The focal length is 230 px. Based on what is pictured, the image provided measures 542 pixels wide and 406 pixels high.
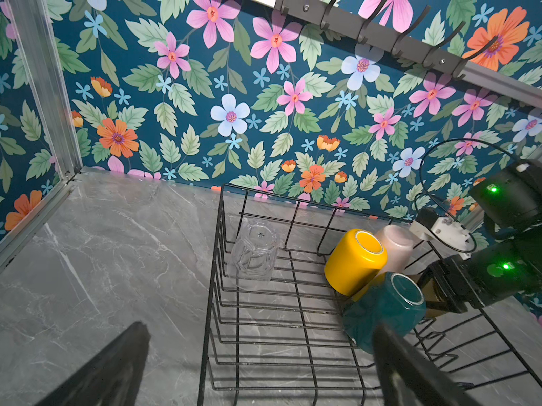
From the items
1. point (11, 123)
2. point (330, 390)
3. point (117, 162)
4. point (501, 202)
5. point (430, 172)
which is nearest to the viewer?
point (501, 202)

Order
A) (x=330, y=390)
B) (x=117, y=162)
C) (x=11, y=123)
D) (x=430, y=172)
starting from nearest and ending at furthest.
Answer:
(x=330, y=390) → (x=11, y=123) → (x=117, y=162) → (x=430, y=172)

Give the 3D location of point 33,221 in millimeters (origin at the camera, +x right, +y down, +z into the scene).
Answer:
(-470, 34, 426)

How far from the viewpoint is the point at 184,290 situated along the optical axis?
374 millimetres

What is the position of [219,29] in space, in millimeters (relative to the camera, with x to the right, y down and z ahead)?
(-98, -304, 424)

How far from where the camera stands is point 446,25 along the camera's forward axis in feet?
1.517

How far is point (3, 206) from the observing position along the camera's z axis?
1.270ft

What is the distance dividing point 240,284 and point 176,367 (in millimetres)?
136

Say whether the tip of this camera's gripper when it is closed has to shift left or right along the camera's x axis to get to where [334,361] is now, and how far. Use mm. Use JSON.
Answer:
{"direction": "right", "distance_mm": 106}

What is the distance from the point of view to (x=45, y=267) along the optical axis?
0.334m

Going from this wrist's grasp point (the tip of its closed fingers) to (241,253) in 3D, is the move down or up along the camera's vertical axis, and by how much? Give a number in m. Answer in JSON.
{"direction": "down", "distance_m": 0.023}

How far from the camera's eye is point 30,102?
41.6cm

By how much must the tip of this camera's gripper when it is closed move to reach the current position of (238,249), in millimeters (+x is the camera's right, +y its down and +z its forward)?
(-48, 19, 268)

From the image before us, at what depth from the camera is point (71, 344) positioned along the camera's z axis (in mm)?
277

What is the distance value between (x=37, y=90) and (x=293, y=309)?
2.007 ft

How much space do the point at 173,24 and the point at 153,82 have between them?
0.108m

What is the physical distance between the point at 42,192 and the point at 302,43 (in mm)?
626

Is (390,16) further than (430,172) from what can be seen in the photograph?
No

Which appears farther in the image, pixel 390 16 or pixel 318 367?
pixel 390 16

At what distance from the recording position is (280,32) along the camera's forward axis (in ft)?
1.438

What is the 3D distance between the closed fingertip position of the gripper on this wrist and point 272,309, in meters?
0.307

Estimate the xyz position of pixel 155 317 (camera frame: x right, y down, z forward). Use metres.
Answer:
(-0.173, 0.160, 0.332)

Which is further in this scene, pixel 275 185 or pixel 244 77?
pixel 275 185

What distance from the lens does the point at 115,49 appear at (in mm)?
420

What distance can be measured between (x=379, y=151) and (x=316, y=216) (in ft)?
0.769

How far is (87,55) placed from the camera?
420mm

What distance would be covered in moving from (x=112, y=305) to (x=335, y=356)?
1.160ft
